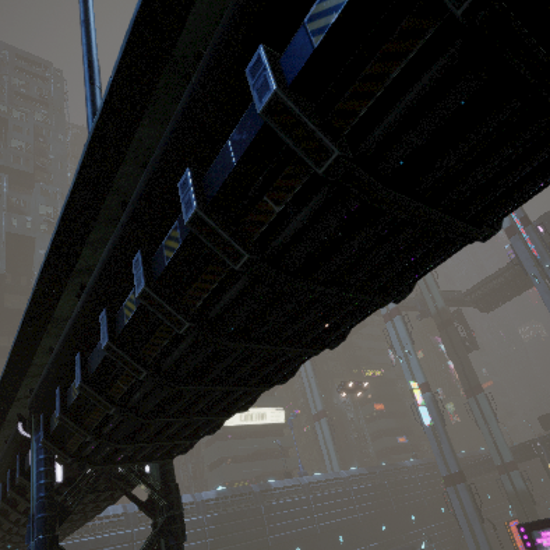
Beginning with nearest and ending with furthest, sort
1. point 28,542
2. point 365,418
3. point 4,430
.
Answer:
point 28,542 → point 4,430 → point 365,418

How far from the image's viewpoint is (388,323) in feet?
159

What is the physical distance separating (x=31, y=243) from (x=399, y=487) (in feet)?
177

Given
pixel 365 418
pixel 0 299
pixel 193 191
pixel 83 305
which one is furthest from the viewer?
pixel 365 418

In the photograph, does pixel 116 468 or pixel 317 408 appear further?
pixel 317 408

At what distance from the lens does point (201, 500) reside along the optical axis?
1476 inches

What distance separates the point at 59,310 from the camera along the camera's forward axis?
7.62m

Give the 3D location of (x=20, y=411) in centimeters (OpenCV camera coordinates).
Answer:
(-601, 330, 1062)

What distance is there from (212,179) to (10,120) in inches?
2954

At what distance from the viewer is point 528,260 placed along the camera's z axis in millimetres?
37615

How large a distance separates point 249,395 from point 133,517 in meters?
33.1

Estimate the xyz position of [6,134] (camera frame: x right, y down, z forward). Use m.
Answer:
(-37.35, -18.87, 68.45)

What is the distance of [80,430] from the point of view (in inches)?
301

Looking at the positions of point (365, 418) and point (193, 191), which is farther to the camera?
point (365, 418)

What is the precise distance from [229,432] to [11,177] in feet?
145

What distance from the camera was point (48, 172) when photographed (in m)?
67.8

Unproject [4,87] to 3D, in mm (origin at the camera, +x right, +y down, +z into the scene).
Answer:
(-39387, -26729, 72857)

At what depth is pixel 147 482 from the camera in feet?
32.3

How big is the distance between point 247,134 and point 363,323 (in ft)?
236

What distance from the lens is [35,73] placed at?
257 feet

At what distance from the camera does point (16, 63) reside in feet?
253

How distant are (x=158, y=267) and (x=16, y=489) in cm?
944
